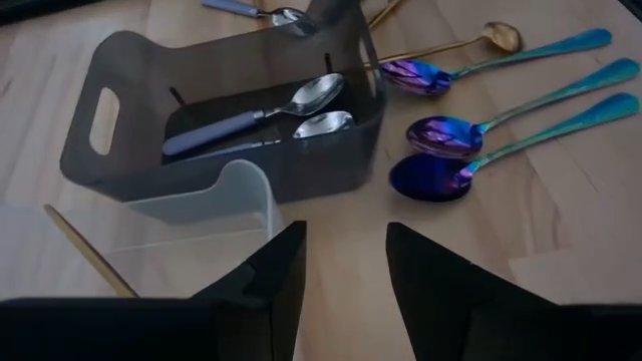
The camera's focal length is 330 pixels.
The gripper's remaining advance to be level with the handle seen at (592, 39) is 21 centimetres.
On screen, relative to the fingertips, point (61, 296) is lower.
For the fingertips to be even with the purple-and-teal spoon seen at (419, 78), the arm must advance 18 centimetres.
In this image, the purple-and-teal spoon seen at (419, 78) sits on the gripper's right.
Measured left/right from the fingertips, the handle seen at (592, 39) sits 22 centimetres to the right.
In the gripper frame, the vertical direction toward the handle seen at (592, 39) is up.
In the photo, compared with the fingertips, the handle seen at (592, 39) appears higher.
